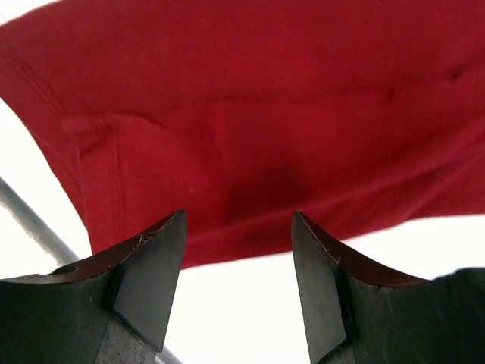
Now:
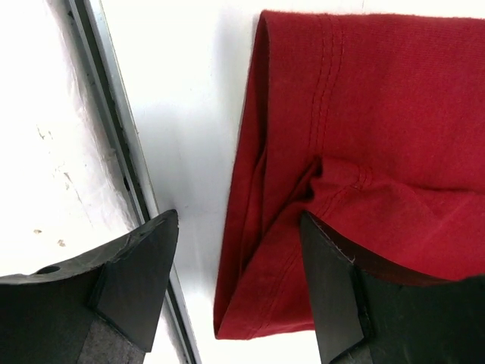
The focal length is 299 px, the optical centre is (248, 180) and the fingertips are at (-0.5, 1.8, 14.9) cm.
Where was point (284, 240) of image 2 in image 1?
[95, 182]
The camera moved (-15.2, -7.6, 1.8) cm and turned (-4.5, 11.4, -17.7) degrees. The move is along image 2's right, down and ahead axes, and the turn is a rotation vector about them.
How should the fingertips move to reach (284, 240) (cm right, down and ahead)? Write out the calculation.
In image 1: (95, 182)
Lens distortion: small
With the camera's turn undone = (95, 182) rotated by (4.5, -11.4, 17.7) degrees = (21, 94)
Disparity in x = 21 - 284 = -263 px
Pixels from centre = 21 - 248 = -227 px
Depth = (focal length * move right - pixels from centre * move ahead) / disparity = (299 * (-15.2) - (-227) * 1.8) / (-263) = (-4544.8 - (-408.6)) / (-263) = -4136.2 / (-263) = 15.7 cm
Right of the camera = (x - centre x) * depth / focal length = (284 - 248) * 15.7 / 299 = 1.9 cm
Down from the camera = (y - centre y) * depth / focal length = (240 - 180) * 15.7 / 299 = 3.2 cm
From the fingertips = (right, down, depth) - fingertips = (1.9, 3.2, 15.7) - (-0.5, 1.8, 14.9) = (2.4, 1.4, 0.8) cm
Between the fingers? maybe
